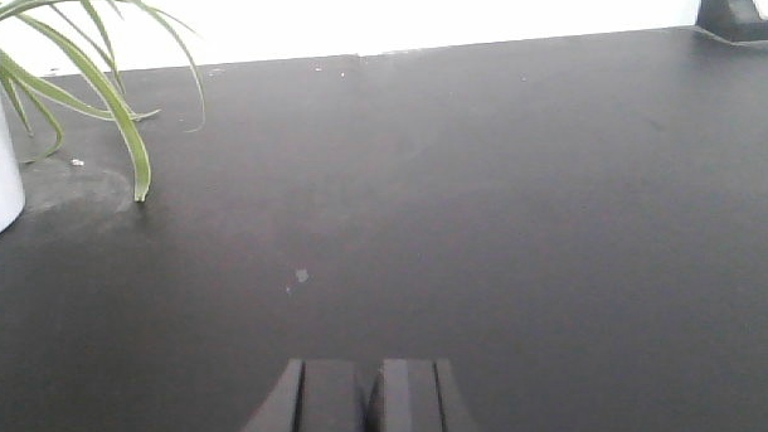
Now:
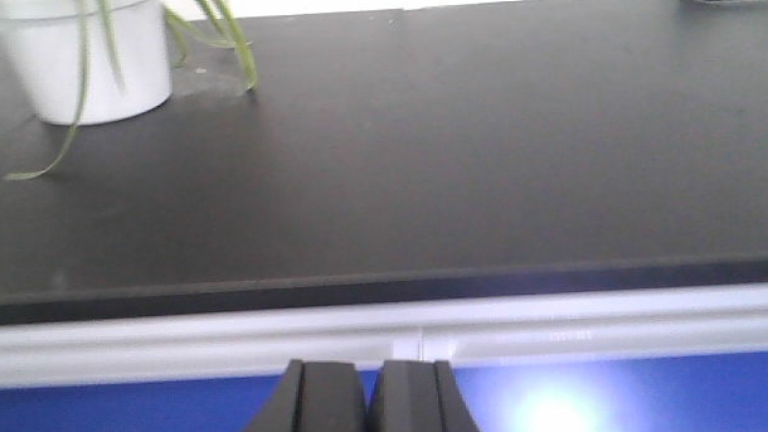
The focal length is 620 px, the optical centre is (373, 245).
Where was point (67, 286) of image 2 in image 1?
out of view
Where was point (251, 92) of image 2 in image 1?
[140, 205]
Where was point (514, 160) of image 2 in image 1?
[539, 364]
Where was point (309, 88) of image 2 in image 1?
[226, 194]
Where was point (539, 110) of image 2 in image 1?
[558, 241]
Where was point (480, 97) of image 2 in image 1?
[468, 214]
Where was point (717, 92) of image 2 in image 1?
out of view
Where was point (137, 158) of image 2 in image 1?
out of view
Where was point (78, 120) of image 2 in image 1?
out of view
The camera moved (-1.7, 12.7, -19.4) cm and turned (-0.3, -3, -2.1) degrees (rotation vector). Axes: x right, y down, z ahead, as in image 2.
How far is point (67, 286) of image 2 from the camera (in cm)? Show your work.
Same point in image 1: out of view, so can't triangulate
Depth by eye ~ 38.6 cm
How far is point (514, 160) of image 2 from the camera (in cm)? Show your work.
Same point in image 1: (539, 364)
Lens distortion: small
Without the rotation = (539, 364) rotated by (0.3, 3, 2.1) degrees = (570, 369)
Parallax in y = 369 - 160 = 209 px
Pixels from centre = 369 - 245 = 124 px
Depth = (focal length * move down - pixels from centre * move ahead) / parallax = (620 * 12.7 - 124 * (-19.4)) / 209 = (7874 - (-2405.6)) / 209 = 10279.6 / 209 = 49.2 cm
